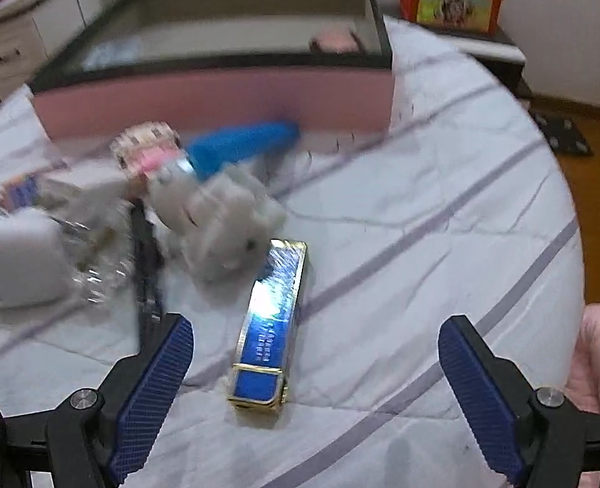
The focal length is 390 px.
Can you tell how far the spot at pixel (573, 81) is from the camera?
It's roughly 1334 millimeters from the lens.
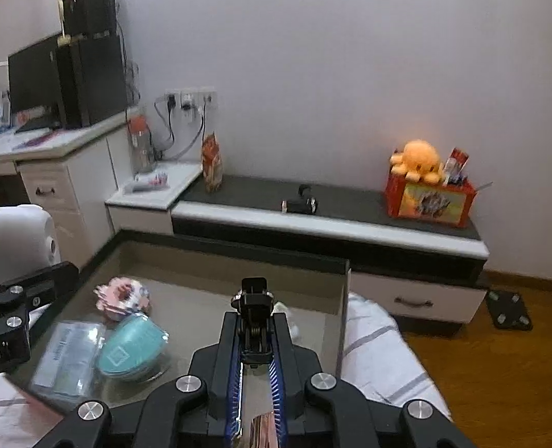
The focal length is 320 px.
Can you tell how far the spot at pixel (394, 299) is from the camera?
It's roughly 1101 millimeters from the lens.
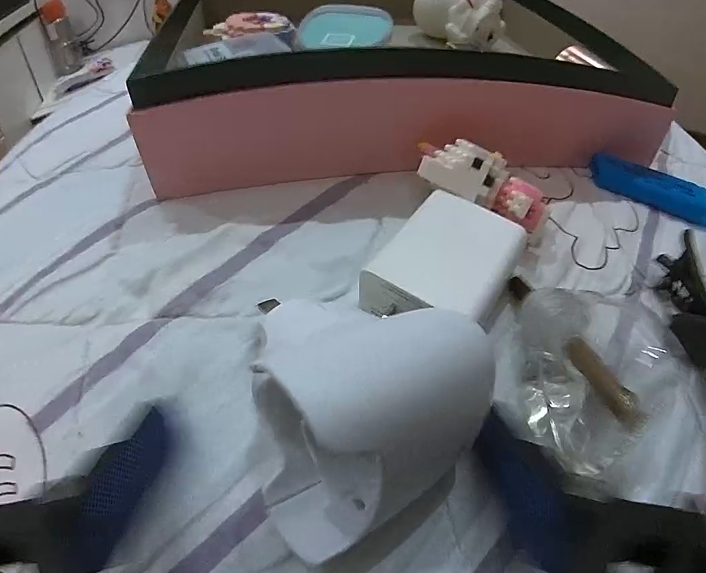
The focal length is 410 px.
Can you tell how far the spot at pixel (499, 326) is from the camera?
It's roughly 134 millimeters from the lens.
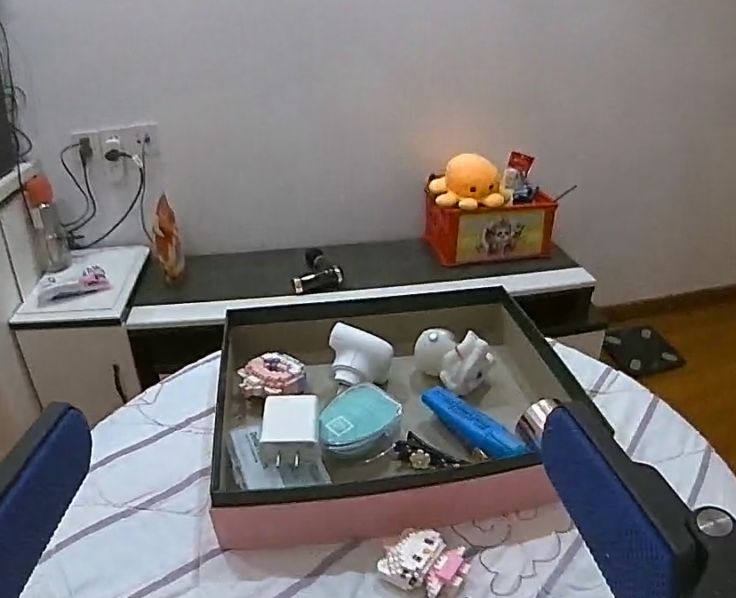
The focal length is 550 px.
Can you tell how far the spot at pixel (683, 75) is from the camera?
It's roughly 1544 millimeters from the lens.
